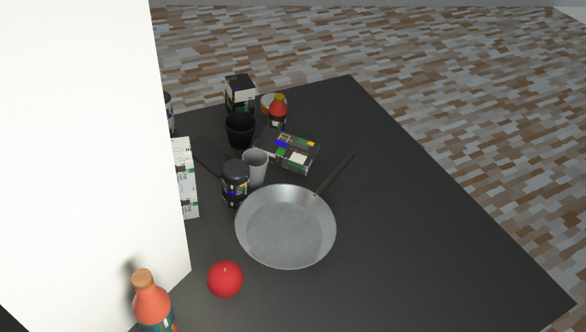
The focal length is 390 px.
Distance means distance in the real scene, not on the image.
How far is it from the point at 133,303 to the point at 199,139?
22.12 inches

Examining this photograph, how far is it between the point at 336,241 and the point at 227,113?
1.763ft

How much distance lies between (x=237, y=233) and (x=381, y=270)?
345 millimetres

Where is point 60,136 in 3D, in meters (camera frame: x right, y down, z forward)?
(-0.245, -0.031, 0.409)

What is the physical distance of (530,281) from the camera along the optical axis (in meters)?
0.933

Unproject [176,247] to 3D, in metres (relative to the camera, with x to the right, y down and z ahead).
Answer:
(-0.223, 0.155, 0.743)

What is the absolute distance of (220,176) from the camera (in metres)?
1.034

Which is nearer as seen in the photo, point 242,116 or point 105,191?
point 105,191

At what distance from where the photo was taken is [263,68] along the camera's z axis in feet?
9.200

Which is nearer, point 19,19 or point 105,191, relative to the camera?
point 19,19

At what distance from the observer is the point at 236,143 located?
43.03 inches

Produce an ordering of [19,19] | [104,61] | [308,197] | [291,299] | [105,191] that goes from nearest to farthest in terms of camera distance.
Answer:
[19,19]
[104,61]
[105,191]
[291,299]
[308,197]

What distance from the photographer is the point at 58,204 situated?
45.3cm

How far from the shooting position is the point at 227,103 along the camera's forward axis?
120.0cm

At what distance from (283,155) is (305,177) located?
0.087 metres

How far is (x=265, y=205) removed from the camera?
0.989 m

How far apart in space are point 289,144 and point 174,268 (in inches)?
18.64

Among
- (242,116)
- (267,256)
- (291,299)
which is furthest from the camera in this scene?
(242,116)

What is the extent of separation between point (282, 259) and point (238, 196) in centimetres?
18.5

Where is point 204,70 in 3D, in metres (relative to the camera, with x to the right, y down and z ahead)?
(-0.615, -0.668, 2.711)

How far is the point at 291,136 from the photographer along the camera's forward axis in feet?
3.683

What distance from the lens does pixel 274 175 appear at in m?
1.067
